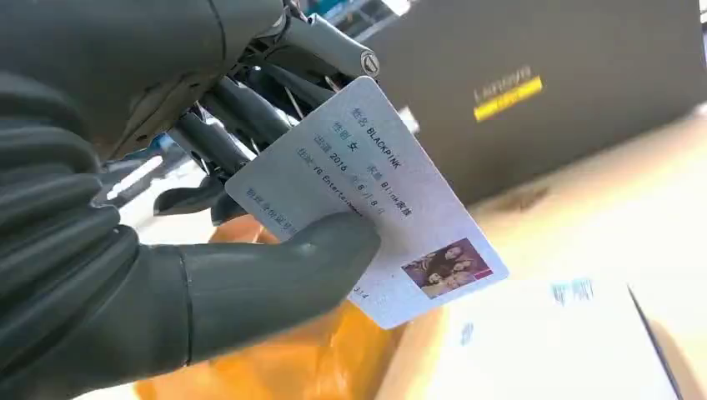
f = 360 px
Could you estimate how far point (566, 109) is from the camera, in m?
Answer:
0.389 m.
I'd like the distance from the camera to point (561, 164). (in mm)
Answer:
Maybe 425 mm.
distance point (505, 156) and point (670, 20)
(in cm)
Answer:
It comes to 19.1 cm.
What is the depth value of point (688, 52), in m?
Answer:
Around 0.349 m.
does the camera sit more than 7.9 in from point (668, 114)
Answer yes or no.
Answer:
Yes
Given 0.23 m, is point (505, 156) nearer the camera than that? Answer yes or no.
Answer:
No
